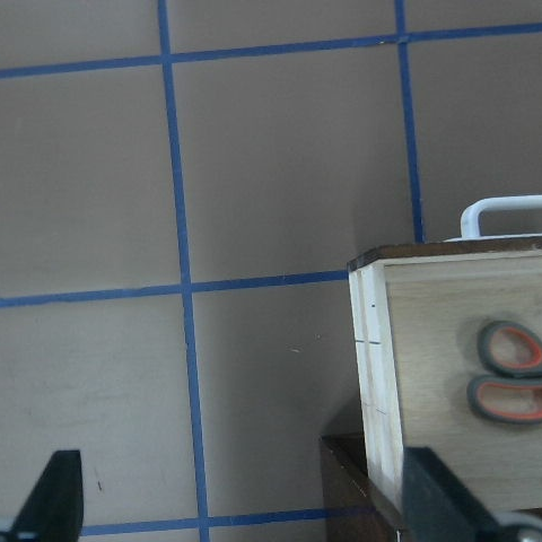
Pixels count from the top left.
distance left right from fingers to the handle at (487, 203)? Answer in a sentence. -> The sideways correction needed to align the end effector with the handle at (487, 203) is 204 mm to the right.
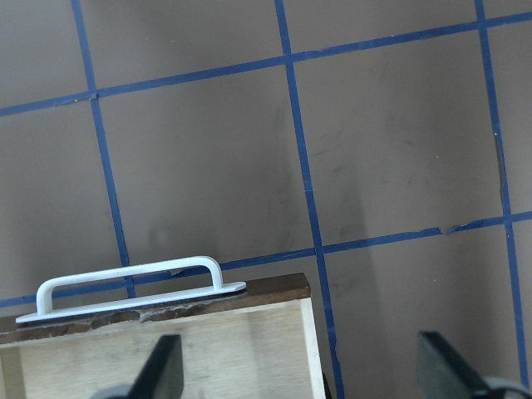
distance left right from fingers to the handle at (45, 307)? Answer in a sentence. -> The sideways correction needed to align the end effector with the handle at (45, 307) is 213 mm to the left.
